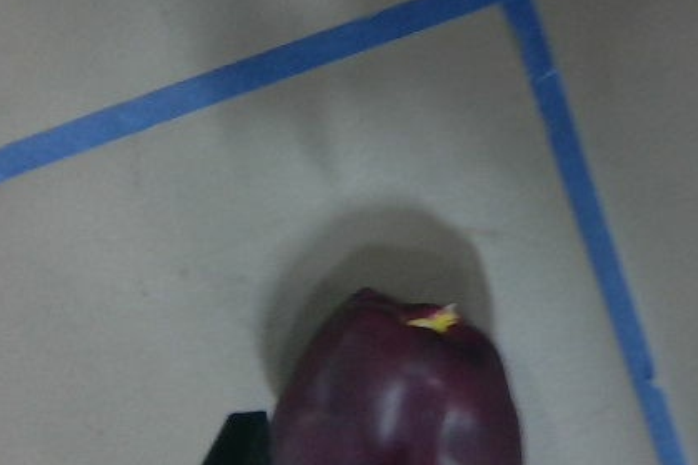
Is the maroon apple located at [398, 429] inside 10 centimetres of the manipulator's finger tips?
yes

